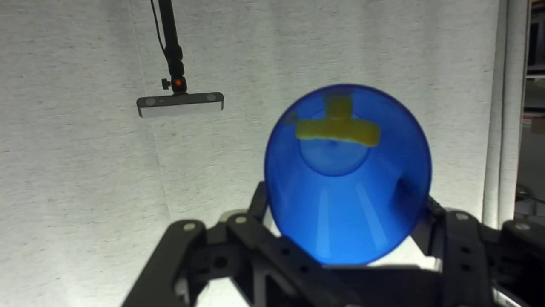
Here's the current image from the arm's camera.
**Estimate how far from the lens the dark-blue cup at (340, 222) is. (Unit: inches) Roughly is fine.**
6 inches

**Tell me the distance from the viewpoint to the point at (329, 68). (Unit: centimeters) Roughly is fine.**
118 centimeters

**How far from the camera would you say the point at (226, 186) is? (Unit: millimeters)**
1170 millimeters

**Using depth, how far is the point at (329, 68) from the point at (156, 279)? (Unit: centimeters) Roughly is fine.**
118 centimeters

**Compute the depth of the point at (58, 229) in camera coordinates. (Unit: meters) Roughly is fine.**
1.08 meters

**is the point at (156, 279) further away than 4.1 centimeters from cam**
Yes

